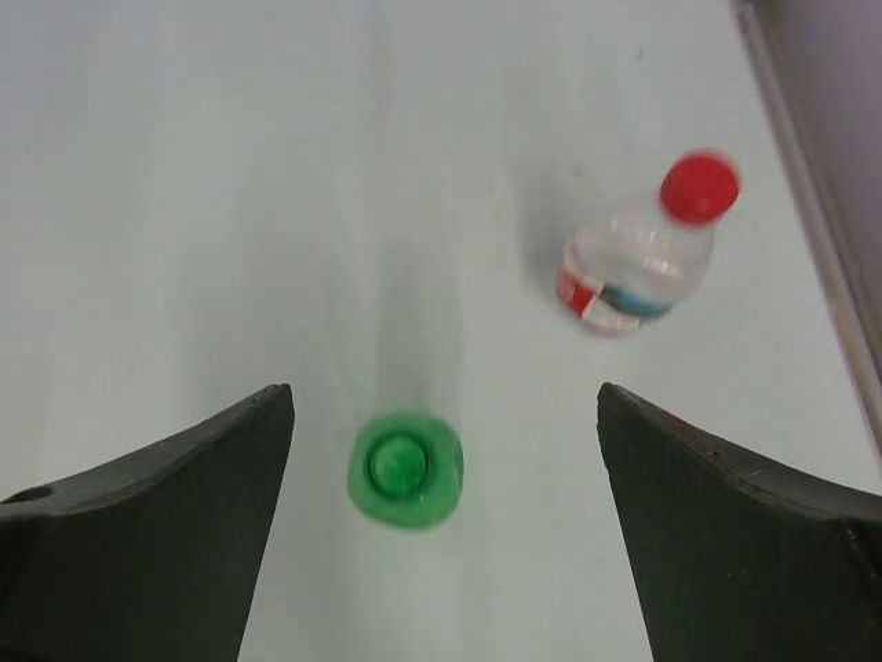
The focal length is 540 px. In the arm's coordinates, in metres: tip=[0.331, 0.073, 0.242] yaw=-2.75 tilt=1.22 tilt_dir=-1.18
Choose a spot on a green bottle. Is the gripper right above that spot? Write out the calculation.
Green bottle: at (403, 470)
Going straight down, the gripper lands at: (446, 437)
Error right in the picture: about -0.017 m
Error up in the picture: about -0.015 m
Picture right, in the arm's axes = (cos(yaw), sin(yaw)) = (cos(-2.75), sin(-2.75)) = (-0.924, -0.382)
Picture up, in the arm's axes = (-sin(yaw), cos(yaw)) = (0.382, -0.924)
Move = error right * picture right + error up * picture up = -0.017 * (-0.924, -0.382) + (-0.015) * (0.382, -0.924) = (0.010, 0.020) m
Target = tip + move = (0.331, 0.073) + (0.010, 0.020) = (0.341, 0.093) m
Distance to move = sqrt(0.010^2 + 0.020^2) = 0.022 m
Lined up (within 0.02 m)? 0.022 >= 0.02, so no
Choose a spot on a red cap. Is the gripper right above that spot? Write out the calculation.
Red cap: at (699, 188)
Going straight down, the gripper lands at: (446, 437)
Error right in the picture: about 0.112 m
Error up in the picture: about 0.105 m
Picture right, in the arm's axes = (cos(yaw), sin(yaw)) = (cos(-2.75), sin(-2.75)) = (-0.924, -0.382)
Picture up, in the arm's axes = (-sin(yaw), cos(yaw)) = (0.382, -0.924)
Move = error right * picture right + error up * picture up = 0.112 * (-0.924, -0.382) + 0.105 * (0.382, -0.924) = (-0.063, -0.140) m
Target = tip + move = (0.331, 0.073) + (-0.063, -0.140) = (0.268, -0.067) m
Distance to move = sqrt((-0.063)^2 + (-0.140)^2) = 0.154 m
Lined up (within 0.02 m)? 0.154 >= 0.02, so no
